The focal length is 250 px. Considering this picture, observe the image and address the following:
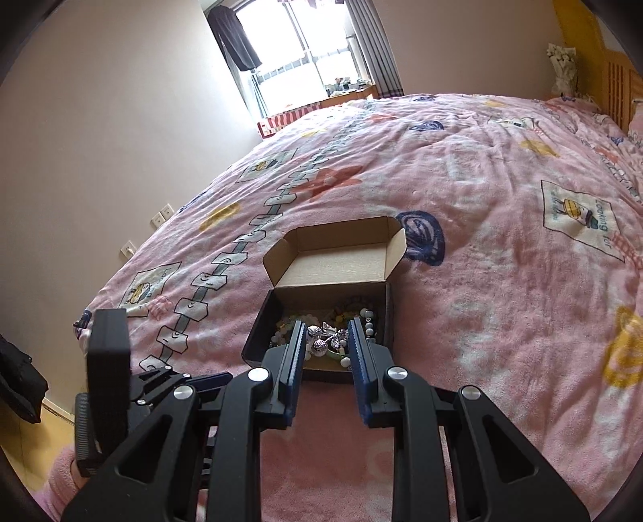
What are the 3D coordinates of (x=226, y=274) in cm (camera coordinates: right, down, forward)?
(-16.7, 1.7, 39.9)

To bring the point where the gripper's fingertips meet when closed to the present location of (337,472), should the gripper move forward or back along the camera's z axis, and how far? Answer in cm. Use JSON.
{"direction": "forward", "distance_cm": 3.3}

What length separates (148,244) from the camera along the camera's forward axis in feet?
2.063

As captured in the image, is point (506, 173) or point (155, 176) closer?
point (506, 173)

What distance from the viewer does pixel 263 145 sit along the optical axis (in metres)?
1.009

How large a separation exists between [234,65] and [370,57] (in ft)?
4.598

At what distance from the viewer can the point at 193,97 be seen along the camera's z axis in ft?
4.643

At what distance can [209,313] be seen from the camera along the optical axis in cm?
35.0

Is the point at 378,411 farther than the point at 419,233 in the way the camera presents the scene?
No

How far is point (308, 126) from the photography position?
105.0 centimetres

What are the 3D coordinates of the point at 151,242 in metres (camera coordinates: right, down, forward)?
(-0.538, -0.070, 0.630)

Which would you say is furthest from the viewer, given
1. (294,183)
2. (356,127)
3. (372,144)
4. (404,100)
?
(404,100)

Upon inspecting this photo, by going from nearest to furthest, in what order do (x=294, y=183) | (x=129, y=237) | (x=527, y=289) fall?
(x=527, y=289) < (x=294, y=183) < (x=129, y=237)

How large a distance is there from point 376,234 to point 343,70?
8.762 feet

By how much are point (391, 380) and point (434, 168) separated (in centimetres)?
50.0

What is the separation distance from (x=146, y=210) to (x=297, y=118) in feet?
5.089

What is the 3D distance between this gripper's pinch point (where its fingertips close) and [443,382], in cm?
14.5

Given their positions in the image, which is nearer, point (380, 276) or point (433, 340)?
point (433, 340)

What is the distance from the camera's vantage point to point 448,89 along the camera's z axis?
52.89 inches

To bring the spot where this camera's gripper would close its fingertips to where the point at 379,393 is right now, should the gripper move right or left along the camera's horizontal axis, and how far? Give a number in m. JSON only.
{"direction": "right", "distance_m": 0.018}

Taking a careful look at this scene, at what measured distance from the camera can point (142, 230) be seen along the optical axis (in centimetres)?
130.9

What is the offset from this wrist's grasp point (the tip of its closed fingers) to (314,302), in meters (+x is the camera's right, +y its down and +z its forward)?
(-0.013, 0.009, 0.168)

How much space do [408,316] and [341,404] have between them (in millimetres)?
119

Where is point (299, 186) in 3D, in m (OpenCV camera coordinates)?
(-0.057, -0.182, 0.555)

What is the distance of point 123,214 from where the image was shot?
1.173 metres

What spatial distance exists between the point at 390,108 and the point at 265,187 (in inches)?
29.89

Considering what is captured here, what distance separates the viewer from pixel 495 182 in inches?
14.02
